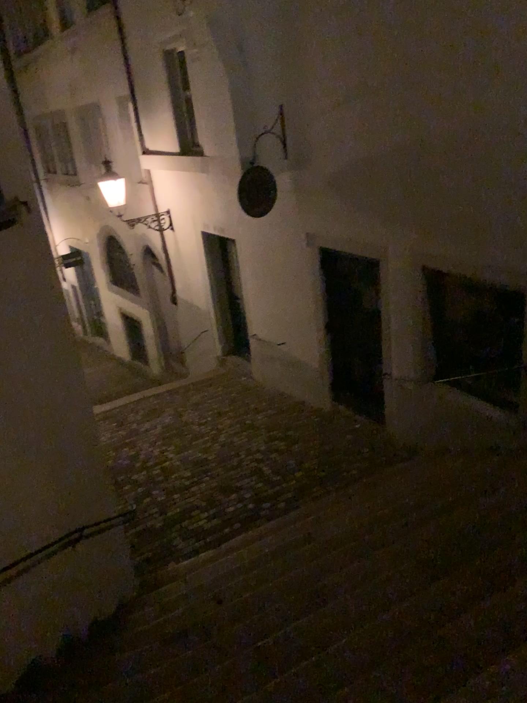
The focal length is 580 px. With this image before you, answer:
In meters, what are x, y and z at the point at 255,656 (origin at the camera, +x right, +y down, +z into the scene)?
(-0.03, 1.52, 2.83)

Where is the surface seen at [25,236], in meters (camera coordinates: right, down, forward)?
(-1.42, -0.64, 3.46)

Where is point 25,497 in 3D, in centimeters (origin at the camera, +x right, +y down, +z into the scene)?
(-139, 89, 338)

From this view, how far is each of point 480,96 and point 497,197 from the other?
791mm

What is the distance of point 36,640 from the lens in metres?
3.39

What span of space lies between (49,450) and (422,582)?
231 centimetres

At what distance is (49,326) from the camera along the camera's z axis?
3627 mm

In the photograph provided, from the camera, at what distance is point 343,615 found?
116 inches

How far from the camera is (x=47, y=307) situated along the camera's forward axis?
11.8ft

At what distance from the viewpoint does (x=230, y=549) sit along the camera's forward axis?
15.8ft

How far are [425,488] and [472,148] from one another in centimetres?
276

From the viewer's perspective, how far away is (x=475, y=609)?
246cm

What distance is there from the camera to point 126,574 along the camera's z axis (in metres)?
4.54

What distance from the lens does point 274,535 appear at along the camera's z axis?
187 inches

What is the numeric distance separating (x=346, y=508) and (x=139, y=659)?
219cm

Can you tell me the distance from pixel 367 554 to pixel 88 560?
191 centimetres

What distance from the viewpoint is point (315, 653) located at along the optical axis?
2619 mm
